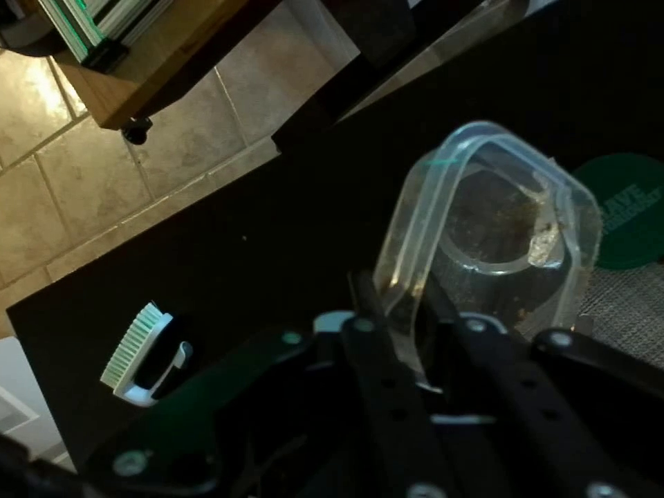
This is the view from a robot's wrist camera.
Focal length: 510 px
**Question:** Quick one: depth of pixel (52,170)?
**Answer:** I'd estimate 1.45 m.

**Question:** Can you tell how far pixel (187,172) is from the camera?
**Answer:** 1.33 m, roughly.

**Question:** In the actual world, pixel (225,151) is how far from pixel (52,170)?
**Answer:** 0.57 m

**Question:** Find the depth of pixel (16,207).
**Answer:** That's 1.51 m.

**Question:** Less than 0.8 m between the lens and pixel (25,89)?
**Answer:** Nope

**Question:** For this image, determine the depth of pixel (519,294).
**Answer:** That's 0.20 m.

